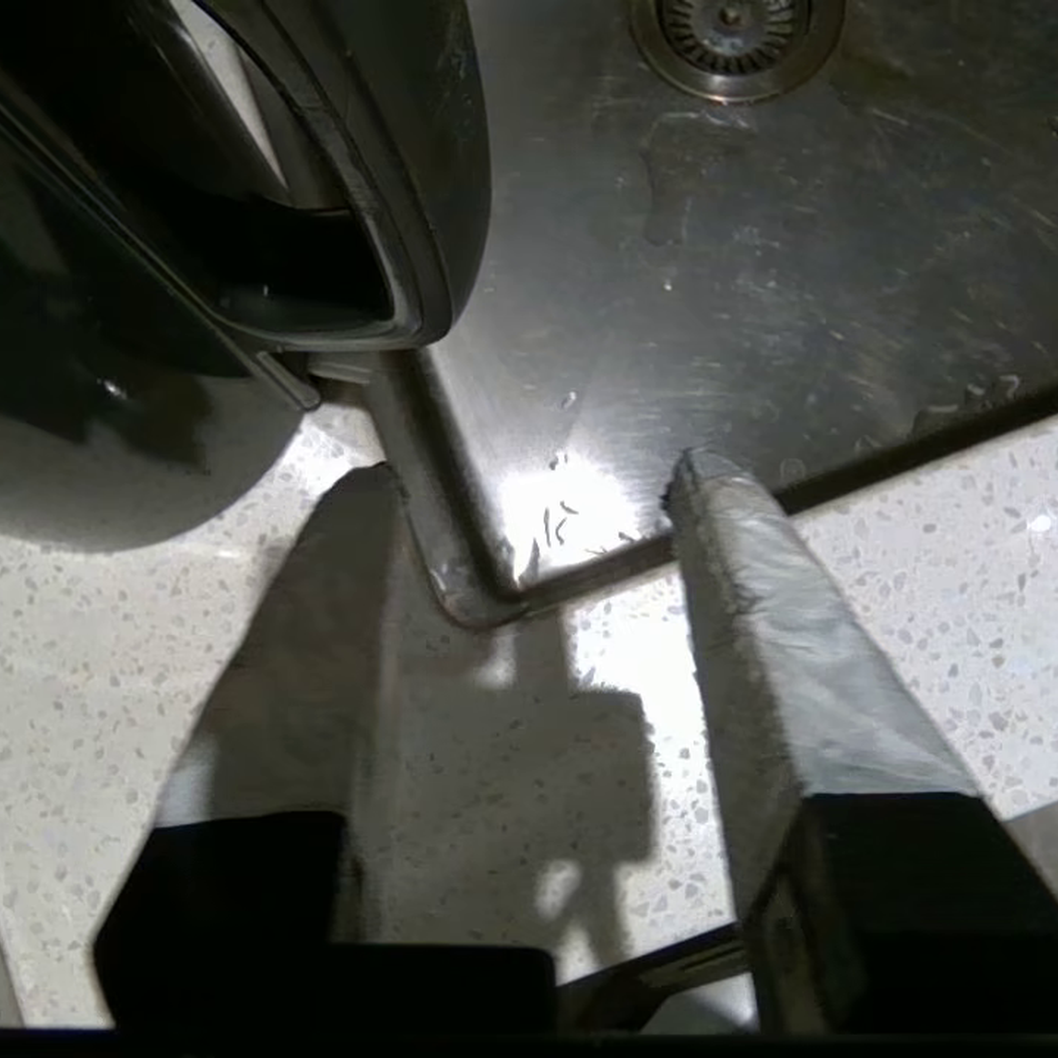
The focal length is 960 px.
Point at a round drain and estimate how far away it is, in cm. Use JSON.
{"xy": [733, 49], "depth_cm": 54.1}
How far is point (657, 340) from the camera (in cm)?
53.1
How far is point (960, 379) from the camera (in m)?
0.52
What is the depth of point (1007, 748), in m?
0.27
